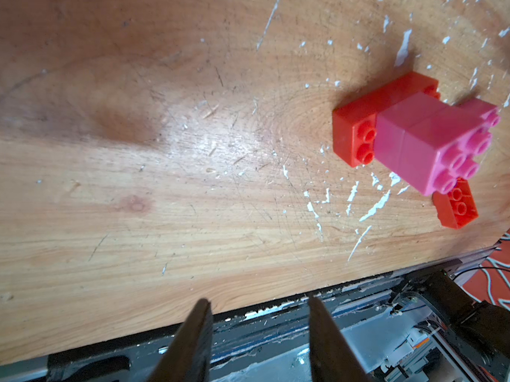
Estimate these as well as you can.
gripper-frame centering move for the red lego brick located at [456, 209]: Right: 0.213 meters, down: 0.071 meters.
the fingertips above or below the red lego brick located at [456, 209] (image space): Below.
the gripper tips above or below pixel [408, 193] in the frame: Below.
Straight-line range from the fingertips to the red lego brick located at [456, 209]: 0.274 meters.
